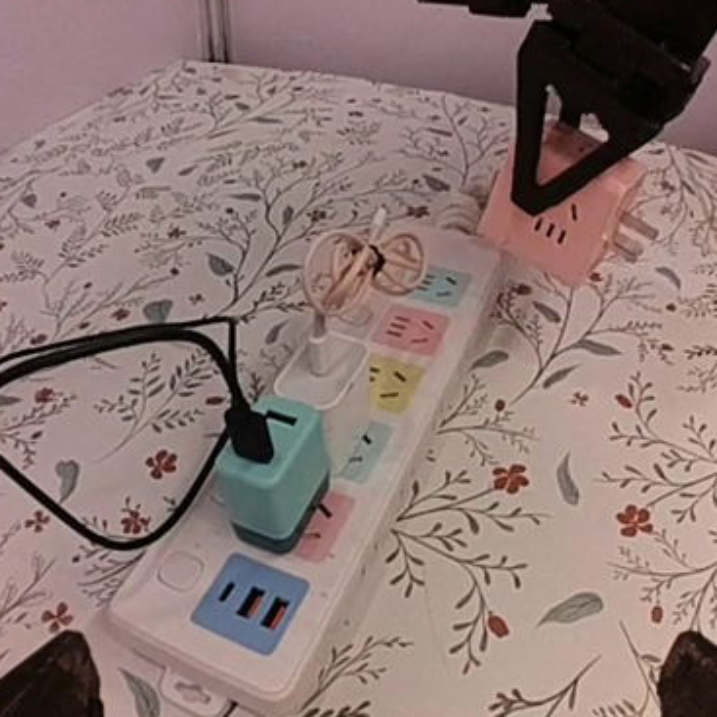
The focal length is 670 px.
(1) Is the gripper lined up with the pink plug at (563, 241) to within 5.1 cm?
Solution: No
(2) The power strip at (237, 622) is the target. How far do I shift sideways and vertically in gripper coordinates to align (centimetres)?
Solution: The sideways and vertical offset from the gripper's axis to the power strip at (237, 622) is 5.0 cm left and 9.8 cm down.
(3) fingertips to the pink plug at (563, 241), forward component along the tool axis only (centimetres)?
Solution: Around 24.1 cm to go.
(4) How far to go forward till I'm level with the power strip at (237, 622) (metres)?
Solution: Still 0.095 m.
